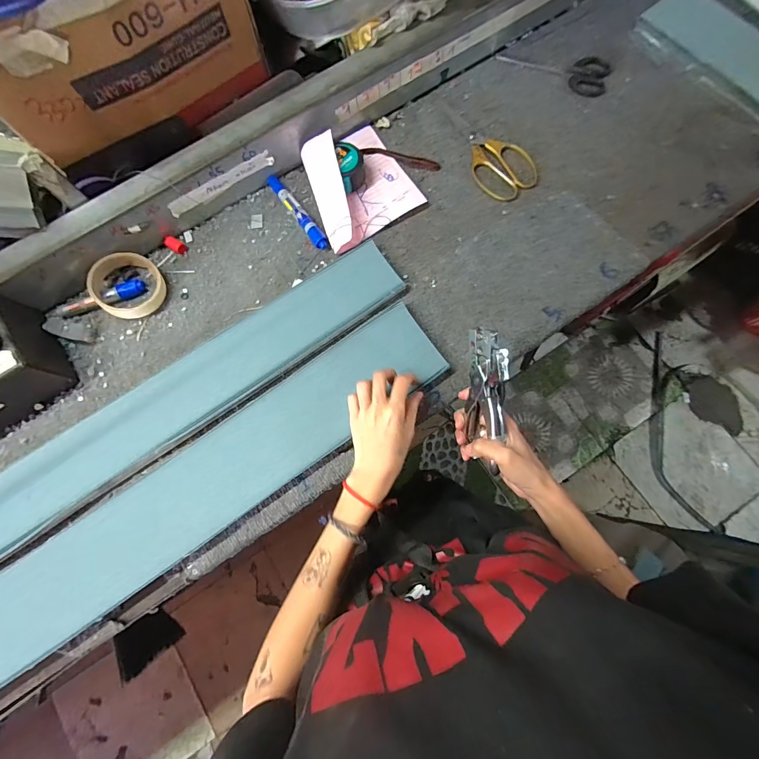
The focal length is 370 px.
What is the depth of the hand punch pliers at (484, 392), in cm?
42.1
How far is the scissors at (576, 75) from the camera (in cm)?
58.7
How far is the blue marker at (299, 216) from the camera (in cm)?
53.7
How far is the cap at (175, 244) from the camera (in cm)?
53.1
